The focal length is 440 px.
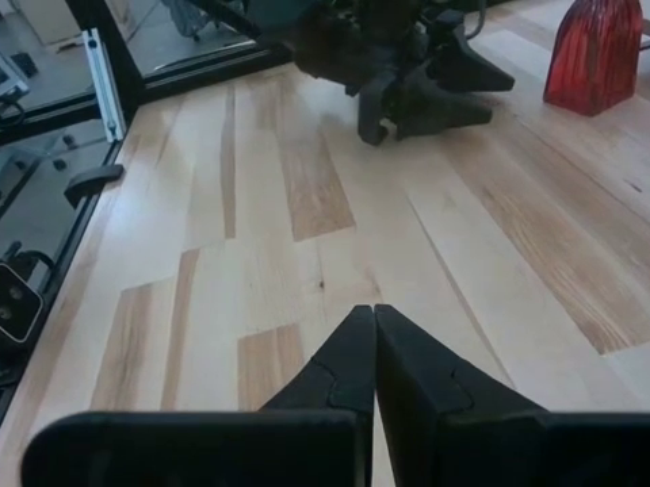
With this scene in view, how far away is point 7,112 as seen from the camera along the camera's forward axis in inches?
25.40

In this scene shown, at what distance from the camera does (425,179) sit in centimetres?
34.3

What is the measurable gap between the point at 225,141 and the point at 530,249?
13.13 inches

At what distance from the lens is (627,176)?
294 mm

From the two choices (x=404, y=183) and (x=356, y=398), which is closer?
(x=356, y=398)

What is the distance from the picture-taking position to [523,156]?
338 mm

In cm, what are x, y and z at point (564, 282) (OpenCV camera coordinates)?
(13.2, 2.1, 24.0)

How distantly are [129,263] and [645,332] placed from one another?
33.7 centimetres

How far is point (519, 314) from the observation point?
23.1cm

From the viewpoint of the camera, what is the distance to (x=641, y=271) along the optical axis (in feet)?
0.768

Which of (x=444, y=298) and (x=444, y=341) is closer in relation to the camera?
(x=444, y=341)

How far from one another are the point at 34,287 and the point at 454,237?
0.996 ft

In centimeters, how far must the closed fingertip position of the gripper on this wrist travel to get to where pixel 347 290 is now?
16.3

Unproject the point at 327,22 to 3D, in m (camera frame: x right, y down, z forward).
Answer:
(0.002, -0.186, 0.370)

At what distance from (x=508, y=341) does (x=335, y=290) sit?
0.104m

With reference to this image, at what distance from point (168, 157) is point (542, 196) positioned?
36.9cm

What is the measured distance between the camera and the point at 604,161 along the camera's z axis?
1.022ft

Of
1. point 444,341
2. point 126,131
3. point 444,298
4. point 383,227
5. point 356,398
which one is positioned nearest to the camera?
point 356,398

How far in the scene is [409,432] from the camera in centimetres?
7.4

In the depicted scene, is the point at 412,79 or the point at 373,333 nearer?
the point at 373,333

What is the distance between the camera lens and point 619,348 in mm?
204

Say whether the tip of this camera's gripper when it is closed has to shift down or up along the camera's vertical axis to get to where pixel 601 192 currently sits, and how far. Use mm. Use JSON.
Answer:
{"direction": "up", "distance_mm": 53}

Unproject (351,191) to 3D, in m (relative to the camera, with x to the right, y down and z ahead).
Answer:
(0.021, -0.042, 0.352)

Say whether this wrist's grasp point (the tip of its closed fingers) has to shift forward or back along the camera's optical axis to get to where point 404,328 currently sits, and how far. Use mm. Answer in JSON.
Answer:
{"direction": "back", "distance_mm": 18}

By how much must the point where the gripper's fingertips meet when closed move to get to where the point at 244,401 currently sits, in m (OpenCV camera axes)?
(-0.054, 0.063, 0.120)

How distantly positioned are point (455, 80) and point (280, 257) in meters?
0.266

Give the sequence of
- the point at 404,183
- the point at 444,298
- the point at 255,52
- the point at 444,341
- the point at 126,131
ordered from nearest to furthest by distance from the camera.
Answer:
the point at 444,341 < the point at 444,298 < the point at 404,183 < the point at 126,131 < the point at 255,52
